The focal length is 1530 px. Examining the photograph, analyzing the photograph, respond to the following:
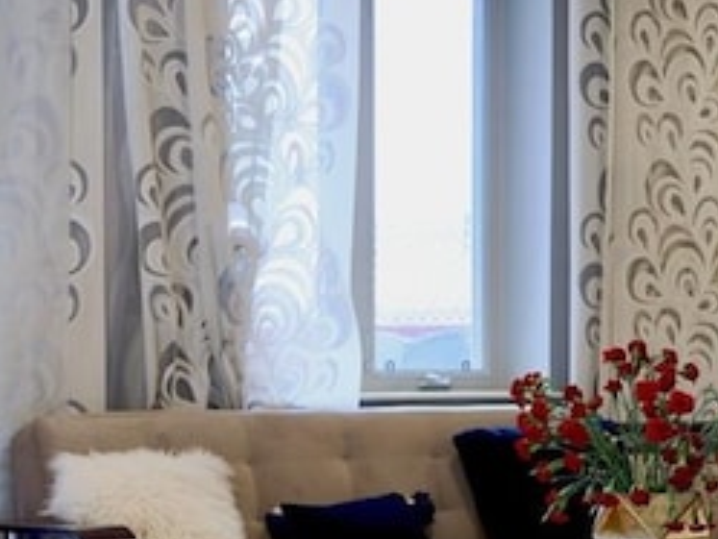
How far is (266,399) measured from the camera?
14.2ft

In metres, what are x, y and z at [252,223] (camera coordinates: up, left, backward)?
(0.13, 0.30, -4.33)

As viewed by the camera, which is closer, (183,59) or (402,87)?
(183,59)

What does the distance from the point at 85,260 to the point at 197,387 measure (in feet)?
1.54

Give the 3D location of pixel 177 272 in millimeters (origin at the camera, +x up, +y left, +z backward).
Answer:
(-8, 505, -4248)

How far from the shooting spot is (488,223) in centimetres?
525

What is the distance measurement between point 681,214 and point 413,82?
101cm

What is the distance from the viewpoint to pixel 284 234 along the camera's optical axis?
4.39 meters

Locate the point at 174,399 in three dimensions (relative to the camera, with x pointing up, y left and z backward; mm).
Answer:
(-358, 510, -4205)

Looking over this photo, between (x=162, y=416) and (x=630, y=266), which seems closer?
(x=162, y=416)

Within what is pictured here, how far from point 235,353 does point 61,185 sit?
2.21 feet

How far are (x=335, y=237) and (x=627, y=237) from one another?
3.72 feet

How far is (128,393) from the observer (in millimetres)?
4240

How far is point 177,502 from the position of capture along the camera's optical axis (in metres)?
3.54

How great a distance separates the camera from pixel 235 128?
4.33 metres

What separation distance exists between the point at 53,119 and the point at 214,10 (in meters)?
0.60

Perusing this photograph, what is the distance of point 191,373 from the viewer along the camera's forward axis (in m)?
4.23

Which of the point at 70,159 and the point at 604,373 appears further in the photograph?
the point at 604,373

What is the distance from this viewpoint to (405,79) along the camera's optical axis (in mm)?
5070

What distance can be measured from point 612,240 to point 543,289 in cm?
28

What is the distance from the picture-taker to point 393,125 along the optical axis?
5.02 m
